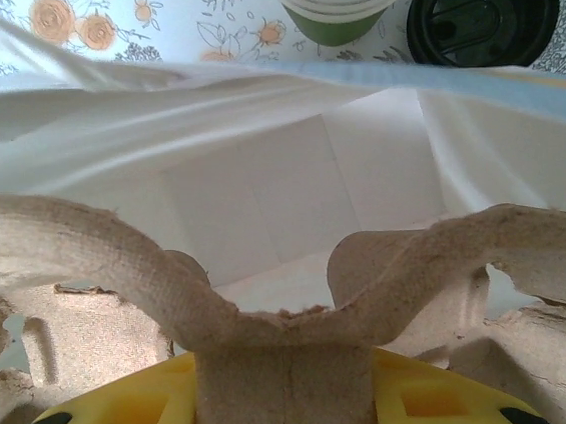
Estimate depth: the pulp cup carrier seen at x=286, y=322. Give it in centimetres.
6.4
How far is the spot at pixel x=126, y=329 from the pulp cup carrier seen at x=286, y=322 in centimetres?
5.1
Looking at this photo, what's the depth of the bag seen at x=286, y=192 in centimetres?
32.4
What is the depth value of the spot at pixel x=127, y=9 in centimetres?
31.1
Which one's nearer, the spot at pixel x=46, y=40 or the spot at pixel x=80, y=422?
spot at pixel x=80, y=422
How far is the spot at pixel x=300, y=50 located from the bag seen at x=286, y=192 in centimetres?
11.1
